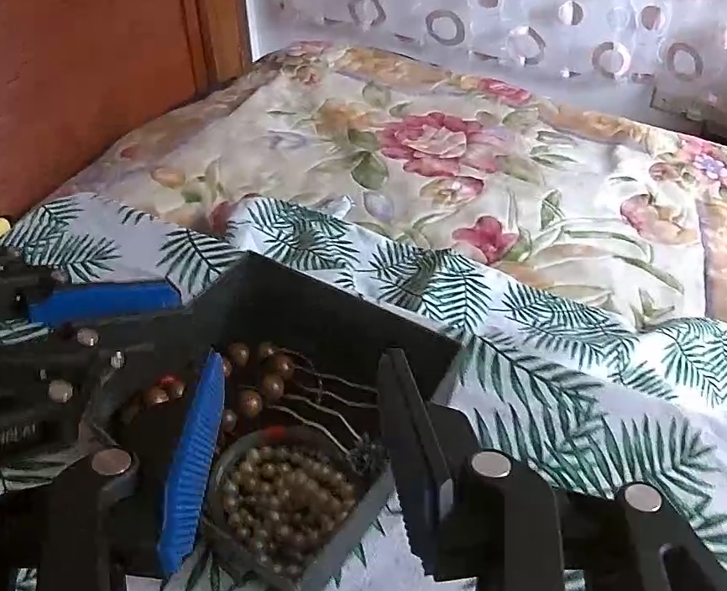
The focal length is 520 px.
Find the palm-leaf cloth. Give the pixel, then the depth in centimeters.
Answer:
(598, 385), 27.3 centimeters

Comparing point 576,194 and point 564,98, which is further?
point 564,98

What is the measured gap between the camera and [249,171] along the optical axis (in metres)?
0.90

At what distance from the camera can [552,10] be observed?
155.8 centimetres

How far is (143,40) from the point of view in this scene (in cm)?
100.3

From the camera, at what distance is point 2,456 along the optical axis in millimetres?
99

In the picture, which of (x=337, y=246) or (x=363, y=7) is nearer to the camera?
(x=337, y=246)

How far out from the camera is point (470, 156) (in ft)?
3.21

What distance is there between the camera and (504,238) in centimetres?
79.6

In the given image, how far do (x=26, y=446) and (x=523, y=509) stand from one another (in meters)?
0.11

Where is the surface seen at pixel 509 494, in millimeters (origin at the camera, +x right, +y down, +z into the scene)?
(23, 30, 72)

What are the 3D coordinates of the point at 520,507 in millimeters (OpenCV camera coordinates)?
(24, 32, 70)

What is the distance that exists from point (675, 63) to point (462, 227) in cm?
136.8

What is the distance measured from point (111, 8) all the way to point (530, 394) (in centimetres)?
109.4

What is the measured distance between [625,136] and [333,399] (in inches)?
42.31

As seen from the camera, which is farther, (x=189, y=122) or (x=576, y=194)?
(x=189, y=122)

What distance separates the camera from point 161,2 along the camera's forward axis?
1.00 metres

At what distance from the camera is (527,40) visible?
1.68 meters
